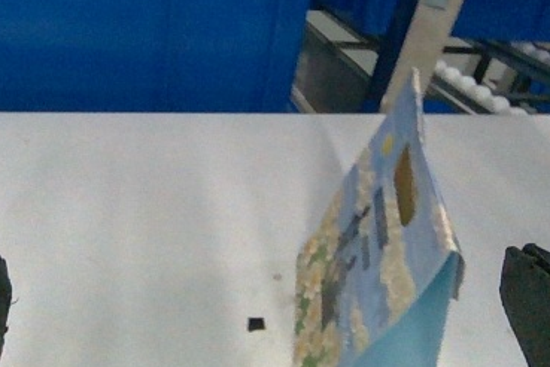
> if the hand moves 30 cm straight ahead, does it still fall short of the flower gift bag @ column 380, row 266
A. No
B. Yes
A
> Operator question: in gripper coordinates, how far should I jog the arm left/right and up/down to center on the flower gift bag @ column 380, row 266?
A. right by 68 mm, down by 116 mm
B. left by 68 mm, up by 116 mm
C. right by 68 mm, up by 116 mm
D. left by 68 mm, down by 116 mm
A
